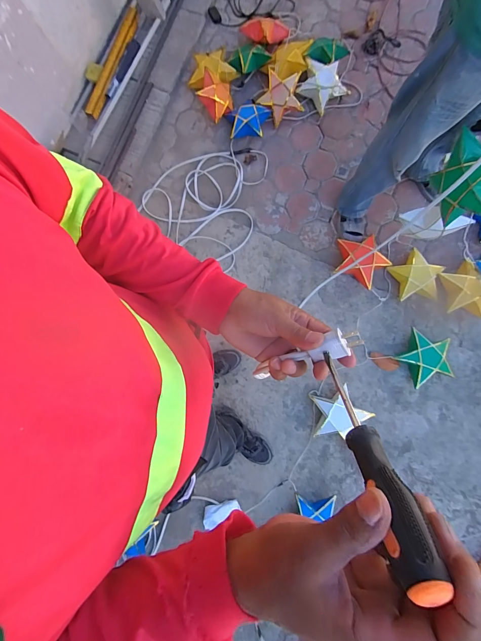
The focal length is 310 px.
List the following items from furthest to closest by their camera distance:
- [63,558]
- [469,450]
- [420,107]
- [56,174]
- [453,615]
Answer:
[469,450], [420,107], [56,174], [63,558], [453,615]

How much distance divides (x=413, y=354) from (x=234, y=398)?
839 millimetres

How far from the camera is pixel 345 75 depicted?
1.666 m

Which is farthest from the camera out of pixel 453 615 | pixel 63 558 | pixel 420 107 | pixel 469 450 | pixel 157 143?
pixel 157 143

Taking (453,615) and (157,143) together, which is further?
(157,143)

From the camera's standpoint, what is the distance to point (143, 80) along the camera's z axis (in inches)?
66.07

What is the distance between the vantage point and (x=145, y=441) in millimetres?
263

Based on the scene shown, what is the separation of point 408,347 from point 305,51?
1.573m

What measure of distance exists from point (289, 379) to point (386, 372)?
0.441 m

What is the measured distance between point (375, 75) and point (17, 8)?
167.5 cm

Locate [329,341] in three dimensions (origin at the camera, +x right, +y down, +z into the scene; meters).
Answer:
(0.088, 0.020, 0.299)

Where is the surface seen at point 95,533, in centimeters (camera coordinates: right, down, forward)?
(-9.9, 14.6, 20.9)

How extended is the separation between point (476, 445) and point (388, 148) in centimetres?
129.3

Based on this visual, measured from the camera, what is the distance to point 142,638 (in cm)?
22.1

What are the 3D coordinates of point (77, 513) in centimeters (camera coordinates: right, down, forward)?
(-10.6, 12.6, 19.8)

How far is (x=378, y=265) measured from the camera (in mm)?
1414

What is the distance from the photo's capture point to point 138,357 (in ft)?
0.824

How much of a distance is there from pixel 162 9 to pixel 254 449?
90.69 inches

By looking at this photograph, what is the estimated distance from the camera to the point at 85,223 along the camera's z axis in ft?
1.077

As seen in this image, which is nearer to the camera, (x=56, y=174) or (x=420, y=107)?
(x=56, y=174)

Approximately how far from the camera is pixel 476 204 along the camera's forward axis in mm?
867

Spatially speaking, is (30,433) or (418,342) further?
(418,342)

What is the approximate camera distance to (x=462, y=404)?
138.4 centimetres
